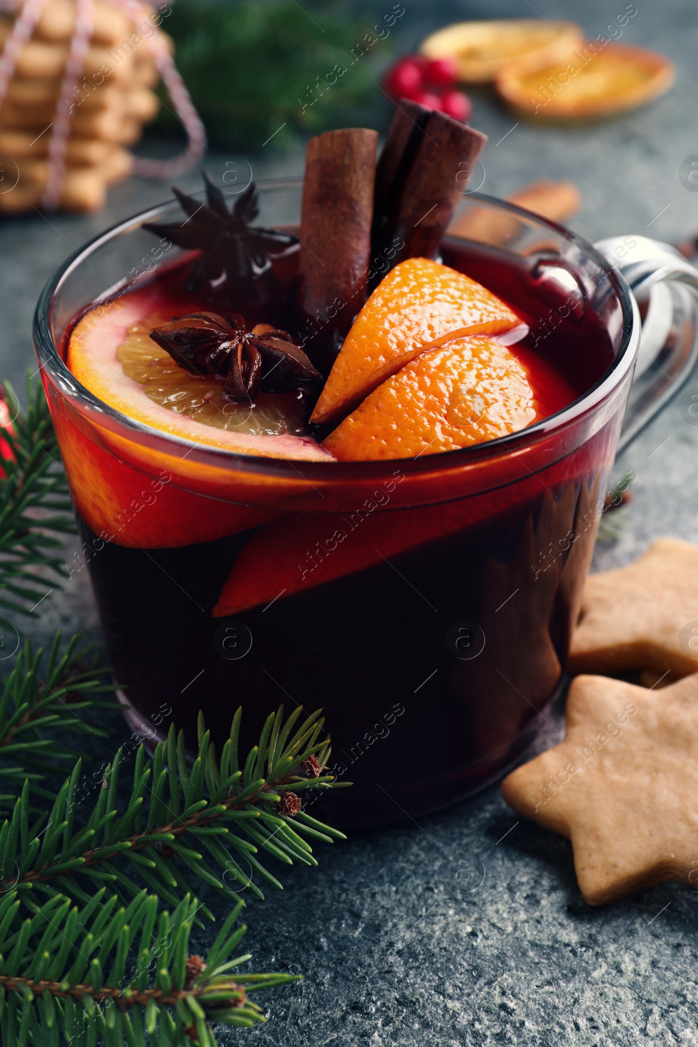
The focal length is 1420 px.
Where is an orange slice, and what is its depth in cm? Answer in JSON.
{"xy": [177, 391], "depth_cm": 22.0}
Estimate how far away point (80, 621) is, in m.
0.277
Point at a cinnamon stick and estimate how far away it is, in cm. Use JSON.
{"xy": [335, 234], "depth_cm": 24.1}
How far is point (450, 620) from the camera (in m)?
0.210
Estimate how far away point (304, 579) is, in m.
0.203
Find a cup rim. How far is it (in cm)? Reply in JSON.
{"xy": [321, 468], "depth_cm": 19.1}
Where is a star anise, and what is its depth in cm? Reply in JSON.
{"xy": [237, 354], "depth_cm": 22.2}
